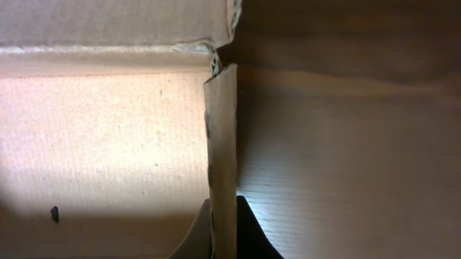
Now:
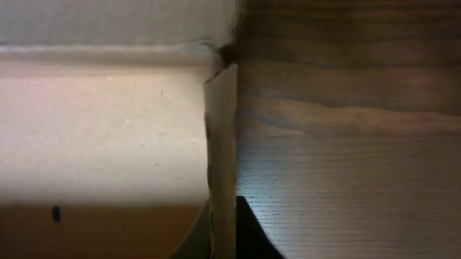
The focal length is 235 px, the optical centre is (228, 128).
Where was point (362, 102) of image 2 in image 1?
[302, 67]
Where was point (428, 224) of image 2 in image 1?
[370, 188]
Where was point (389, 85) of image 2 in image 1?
[326, 52]
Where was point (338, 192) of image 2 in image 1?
[283, 152]
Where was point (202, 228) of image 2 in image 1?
on the gripper
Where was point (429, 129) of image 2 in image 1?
[366, 94]
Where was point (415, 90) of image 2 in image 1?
[351, 57]
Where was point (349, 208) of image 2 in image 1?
[294, 169]
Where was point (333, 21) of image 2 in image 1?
out of view
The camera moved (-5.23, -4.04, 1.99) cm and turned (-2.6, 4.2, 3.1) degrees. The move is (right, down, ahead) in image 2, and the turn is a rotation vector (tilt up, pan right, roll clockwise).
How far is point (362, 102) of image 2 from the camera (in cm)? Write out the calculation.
Match in image 1: (302, 67)
Lens distortion: small
With the camera's turn undone = (302, 67) rotated by (2.6, -4.2, -3.1) degrees = (281, 53)
Parallax in x = 281 - 362 = -81 px
Pixels from centre = 281 - 228 = 53 px
Depth = (focal length * move right - pixels from centre * move ahead) / parallax = (235 * (-5.23) - 53 * 1.99) / (-81) = (-1229.05 - 105.47) / (-81) = -1334.52 / (-81) = 16.5 cm
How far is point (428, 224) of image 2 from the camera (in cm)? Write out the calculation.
Match in image 1: (370, 188)
Lens distortion: small
With the camera's turn undone = (370, 188) rotated by (2.6, -4.2, -3.1) degrees = (349, 168)
Parallax in x = 349 - 428 = -79 px
Pixels from centre = 349 - 228 = 121 px
Depth = (focal length * move right - pixels from centre * move ahead) / parallax = (235 * (-5.23) - 121 * 1.99) / (-79) = (-1229.05 - 240.79) / (-79) = -1469.84 / (-79) = 18.6 cm
